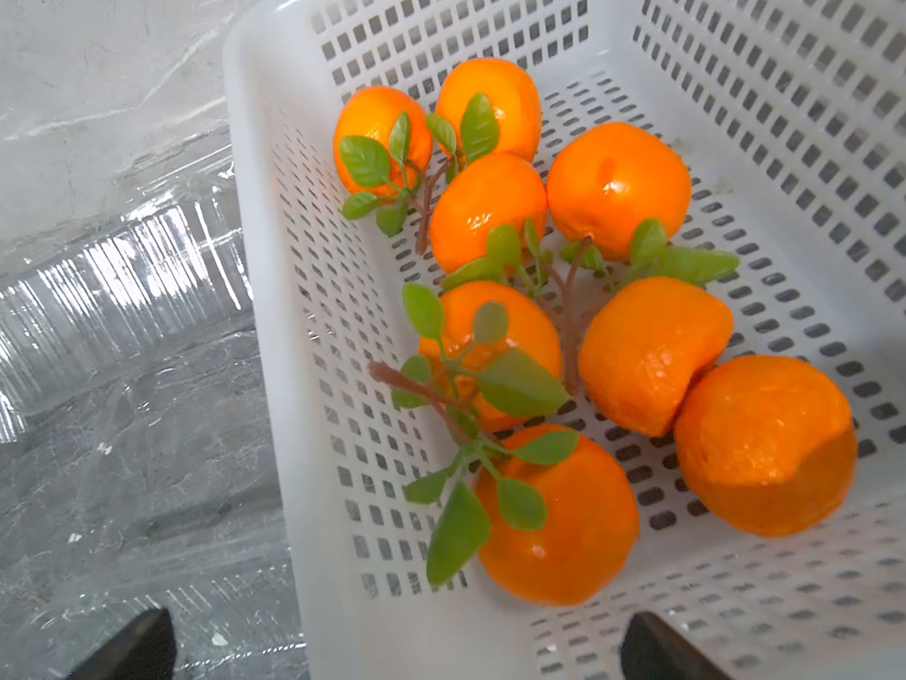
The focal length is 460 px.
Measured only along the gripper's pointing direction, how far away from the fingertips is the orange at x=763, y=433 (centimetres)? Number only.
6.3
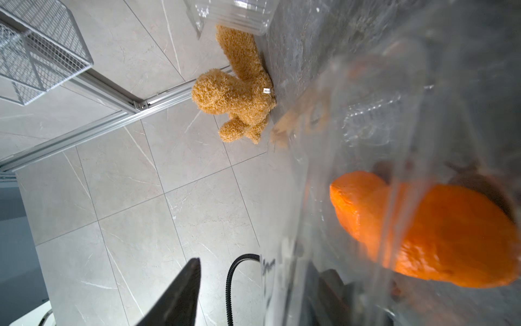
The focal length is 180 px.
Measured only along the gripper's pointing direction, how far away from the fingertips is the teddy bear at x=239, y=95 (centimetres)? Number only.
30.7
